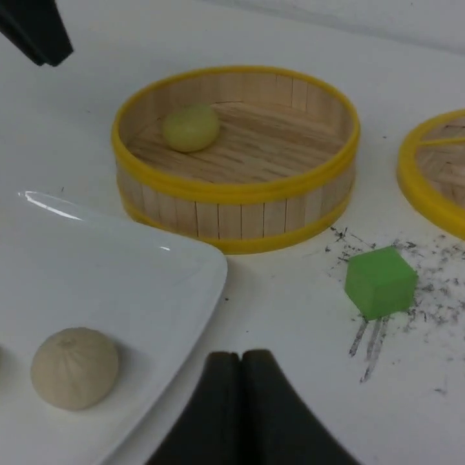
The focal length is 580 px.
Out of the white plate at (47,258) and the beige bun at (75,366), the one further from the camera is the white plate.
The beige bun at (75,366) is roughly 2 inches across.
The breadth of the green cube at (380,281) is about 2 inches.
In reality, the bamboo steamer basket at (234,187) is 8 inches wide.
